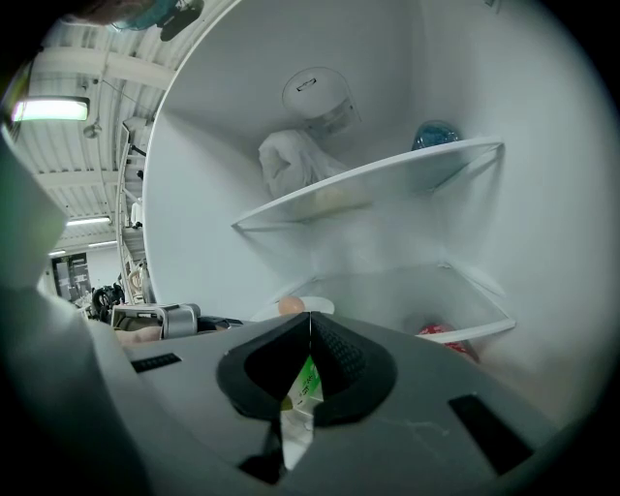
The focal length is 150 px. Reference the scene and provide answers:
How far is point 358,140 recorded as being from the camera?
34.8 centimetres

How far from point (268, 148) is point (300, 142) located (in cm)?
6.7

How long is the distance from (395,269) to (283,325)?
400 millimetres

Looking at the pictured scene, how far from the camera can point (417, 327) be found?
244mm

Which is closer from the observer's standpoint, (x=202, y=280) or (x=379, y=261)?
(x=202, y=280)

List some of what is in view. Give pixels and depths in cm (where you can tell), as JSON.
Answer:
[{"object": "glass shelf", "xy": [387, 175]}, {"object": "egg", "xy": [290, 306], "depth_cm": 22.9}, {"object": "white bag", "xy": [290, 160], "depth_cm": 28.2}]

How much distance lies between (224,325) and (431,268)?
452 millimetres

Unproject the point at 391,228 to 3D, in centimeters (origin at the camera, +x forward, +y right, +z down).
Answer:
(37.6, 22.7, -4.8)

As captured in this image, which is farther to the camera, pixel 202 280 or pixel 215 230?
pixel 215 230

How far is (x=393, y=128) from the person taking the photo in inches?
11.71

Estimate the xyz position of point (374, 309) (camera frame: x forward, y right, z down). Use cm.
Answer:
(35.5, 17.1, 17.1)

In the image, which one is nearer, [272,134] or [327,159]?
[272,134]

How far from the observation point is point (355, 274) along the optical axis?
44.6 cm

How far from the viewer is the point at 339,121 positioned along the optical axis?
0.920 ft

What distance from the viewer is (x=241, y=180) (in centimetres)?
29.4

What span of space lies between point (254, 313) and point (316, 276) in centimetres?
26.8

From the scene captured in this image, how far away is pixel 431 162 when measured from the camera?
12.1 centimetres

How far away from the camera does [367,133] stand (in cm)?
32.6
